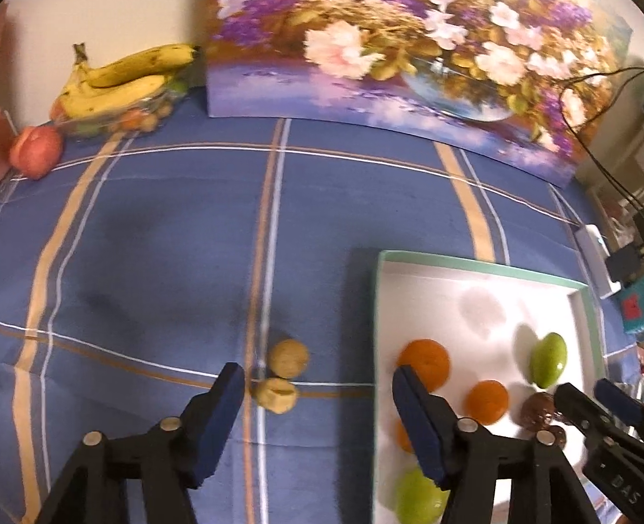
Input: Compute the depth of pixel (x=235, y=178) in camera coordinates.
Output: 255 mm
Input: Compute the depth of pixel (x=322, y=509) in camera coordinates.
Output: 138 mm
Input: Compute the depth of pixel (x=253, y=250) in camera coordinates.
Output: 222 mm
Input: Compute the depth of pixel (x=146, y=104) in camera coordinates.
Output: 255 mm
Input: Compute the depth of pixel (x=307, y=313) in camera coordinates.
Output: 205 mm
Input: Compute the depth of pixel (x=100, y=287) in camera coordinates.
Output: 186 mm
